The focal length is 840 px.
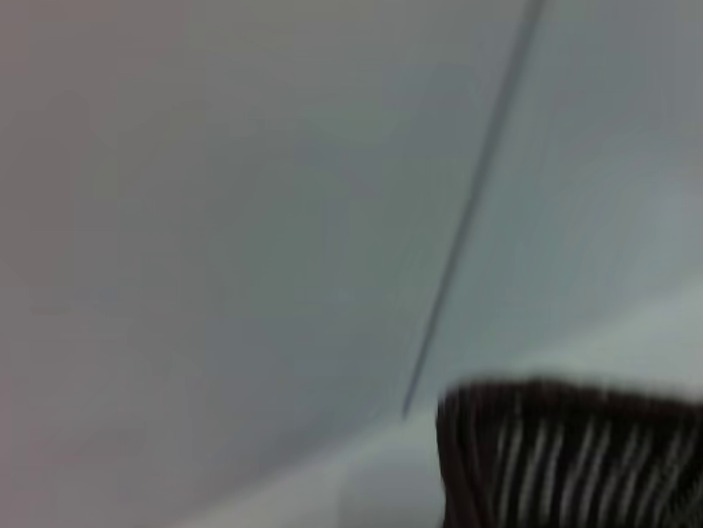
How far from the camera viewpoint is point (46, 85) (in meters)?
0.273

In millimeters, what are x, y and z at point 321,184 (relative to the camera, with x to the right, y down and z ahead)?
(-14, -36, 378)

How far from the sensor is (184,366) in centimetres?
38.2

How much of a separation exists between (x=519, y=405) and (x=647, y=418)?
0.238 feet

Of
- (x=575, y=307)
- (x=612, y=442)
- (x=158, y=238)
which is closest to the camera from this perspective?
(x=158, y=238)

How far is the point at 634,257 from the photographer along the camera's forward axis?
0.653 metres

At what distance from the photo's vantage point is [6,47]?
26.0cm

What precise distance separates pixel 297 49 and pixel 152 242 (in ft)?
0.310

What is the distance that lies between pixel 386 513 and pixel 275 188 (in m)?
0.227

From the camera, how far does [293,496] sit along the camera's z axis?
486 mm

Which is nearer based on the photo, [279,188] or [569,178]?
[279,188]

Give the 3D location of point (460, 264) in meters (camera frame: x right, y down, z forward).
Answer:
(0.064, 0.000, 0.490)

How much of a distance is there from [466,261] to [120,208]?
0.772 feet

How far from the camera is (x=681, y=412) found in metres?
0.449

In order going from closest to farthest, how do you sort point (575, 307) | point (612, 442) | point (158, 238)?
1. point (158, 238)
2. point (612, 442)
3. point (575, 307)

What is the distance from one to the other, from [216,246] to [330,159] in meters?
0.064

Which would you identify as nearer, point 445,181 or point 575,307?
point 445,181

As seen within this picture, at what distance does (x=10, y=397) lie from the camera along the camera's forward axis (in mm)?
328

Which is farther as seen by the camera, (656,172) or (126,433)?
(656,172)

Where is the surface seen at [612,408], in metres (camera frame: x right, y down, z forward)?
(0.138, 0.076, 0.443)

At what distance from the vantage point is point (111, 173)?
0.306 m

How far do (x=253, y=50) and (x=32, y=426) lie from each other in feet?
0.568

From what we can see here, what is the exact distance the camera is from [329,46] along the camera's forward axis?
339 millimetres
